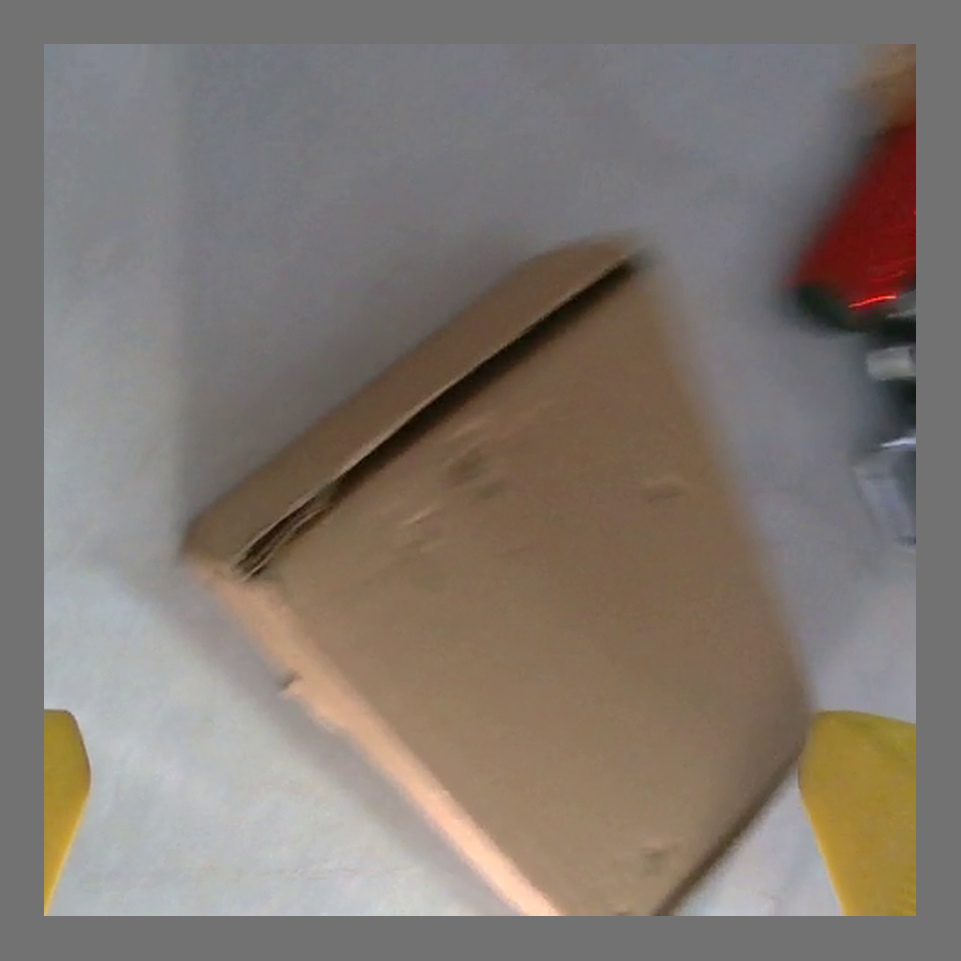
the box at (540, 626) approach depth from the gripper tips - 5.2 in
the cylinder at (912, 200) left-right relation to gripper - right
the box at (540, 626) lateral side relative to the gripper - right
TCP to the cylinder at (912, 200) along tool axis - 10.7 in
